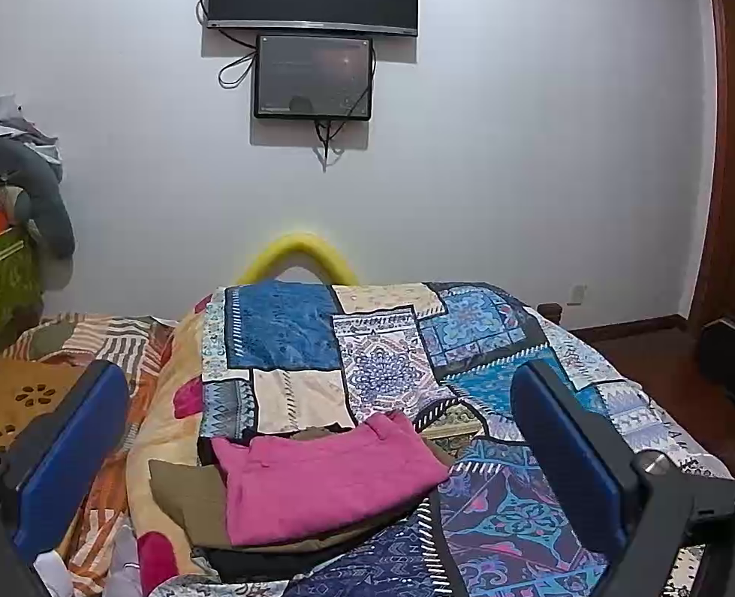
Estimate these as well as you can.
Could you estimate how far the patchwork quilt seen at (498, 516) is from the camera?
roughly 46.3 centimetres

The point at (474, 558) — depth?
roughly 38.5 centimetres

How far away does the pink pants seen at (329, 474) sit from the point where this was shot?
roughly 53.3 centimetres

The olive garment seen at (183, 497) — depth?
roughly 47.9 centimetres

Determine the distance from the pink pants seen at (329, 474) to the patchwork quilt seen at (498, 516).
roughly 20.6 centimetres

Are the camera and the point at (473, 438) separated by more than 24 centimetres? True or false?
true

